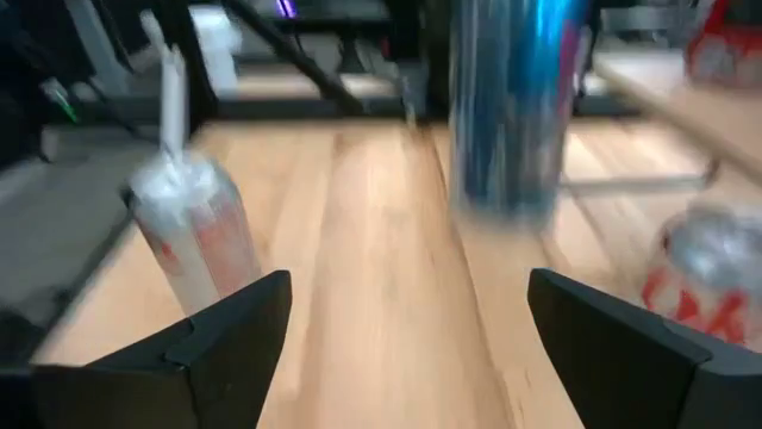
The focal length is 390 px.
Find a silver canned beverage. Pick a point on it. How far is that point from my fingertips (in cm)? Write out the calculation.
Where the fingertips would meet: pixel (416, 282), depth ≈ 10.9 cm
Silver canned beverage: pixel (186, 204), depth ≈ 23.0 cm
Forward = object depth - fingertip depth = 23.0 - 10.9 = 12.1 cm
Right of the fingertips ≈ -12.5 cm
Down from the fingertips ≈ -2.6 cm
Distance = √(forward² + right² + down²) = √(12.1² + (-12.5)² + (-2.6)²) = 17.6 cm
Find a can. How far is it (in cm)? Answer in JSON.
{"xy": [703, 285], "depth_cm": 20.3}
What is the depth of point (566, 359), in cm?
8.9
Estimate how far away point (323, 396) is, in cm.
25.8
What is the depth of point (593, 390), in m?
0.080
